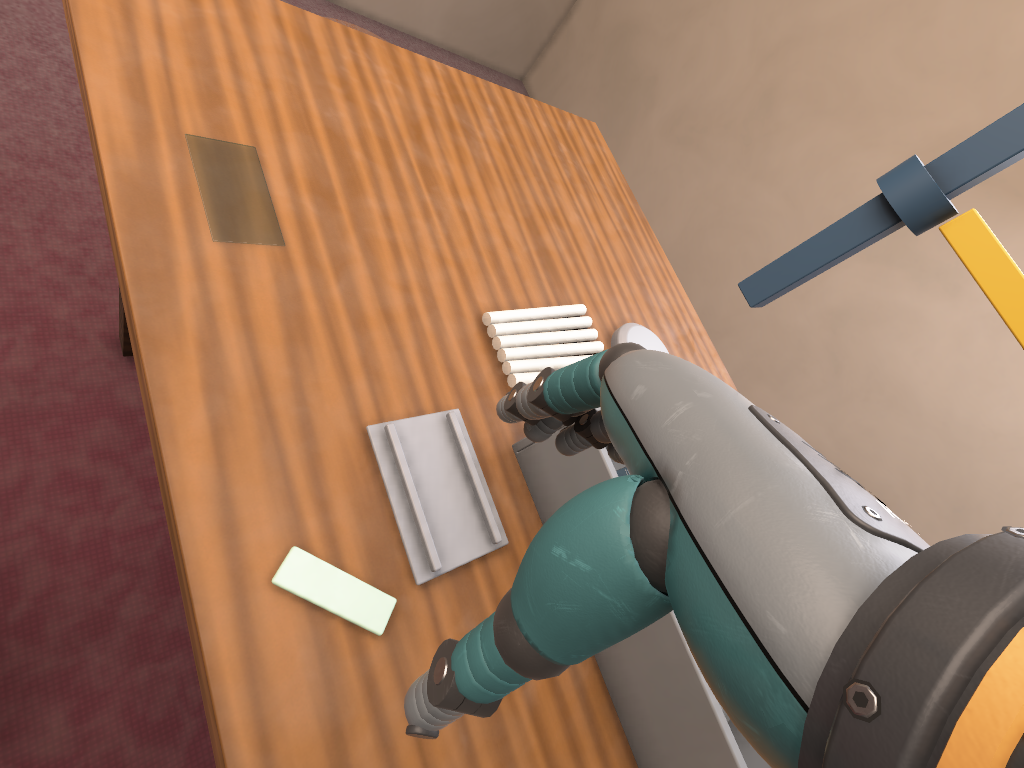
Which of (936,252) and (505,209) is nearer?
(505,209)

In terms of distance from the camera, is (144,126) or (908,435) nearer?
(144,126)

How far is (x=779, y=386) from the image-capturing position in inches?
74.56

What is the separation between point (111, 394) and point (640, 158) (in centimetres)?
214.3

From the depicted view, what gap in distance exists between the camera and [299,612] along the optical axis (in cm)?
33.7

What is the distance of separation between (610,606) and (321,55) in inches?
28.81

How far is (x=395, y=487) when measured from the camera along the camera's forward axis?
412mm

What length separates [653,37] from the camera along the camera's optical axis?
2.10m

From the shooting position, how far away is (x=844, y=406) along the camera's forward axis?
1742 mm

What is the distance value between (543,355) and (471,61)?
8.058ft

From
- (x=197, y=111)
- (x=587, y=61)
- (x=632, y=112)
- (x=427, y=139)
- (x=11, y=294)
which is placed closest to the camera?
(x=197, y=111)

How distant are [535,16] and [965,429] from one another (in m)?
2.48

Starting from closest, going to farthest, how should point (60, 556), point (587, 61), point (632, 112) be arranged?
point (60, 556) < point (632, 112) < point (587, 61)

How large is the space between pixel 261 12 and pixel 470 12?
207.2cm

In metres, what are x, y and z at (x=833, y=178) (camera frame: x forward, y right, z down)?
(1.683, 1.120, -0.716)

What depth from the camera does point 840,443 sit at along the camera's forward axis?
5.790ft

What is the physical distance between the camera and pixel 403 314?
50.5 centimetres

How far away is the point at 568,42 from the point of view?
2.42 metres

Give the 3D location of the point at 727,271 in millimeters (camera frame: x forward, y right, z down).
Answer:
(1987, 886, -463)

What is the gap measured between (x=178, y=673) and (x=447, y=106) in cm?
105.5

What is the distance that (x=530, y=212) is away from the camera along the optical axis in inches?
28.78

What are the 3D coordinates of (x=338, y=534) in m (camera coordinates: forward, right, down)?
(0.374, -0.134, 0.117)

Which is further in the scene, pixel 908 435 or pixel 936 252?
pixel 908 435
